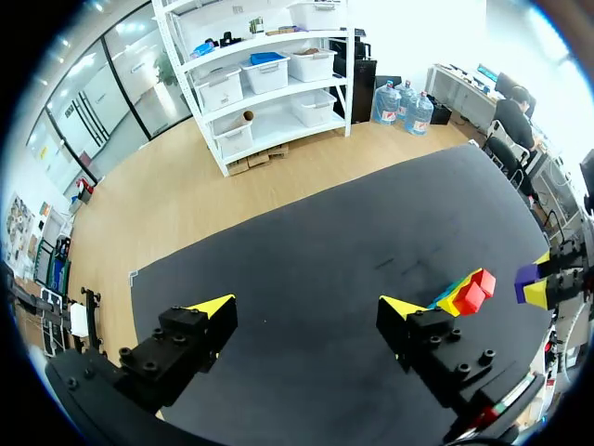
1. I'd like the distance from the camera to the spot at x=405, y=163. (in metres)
0.425
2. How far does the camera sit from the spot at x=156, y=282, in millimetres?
314
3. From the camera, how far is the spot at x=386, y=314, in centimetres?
9.2
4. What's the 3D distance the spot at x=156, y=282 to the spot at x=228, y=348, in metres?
0.215
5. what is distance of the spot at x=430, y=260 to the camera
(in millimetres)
306
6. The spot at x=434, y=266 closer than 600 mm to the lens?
yes
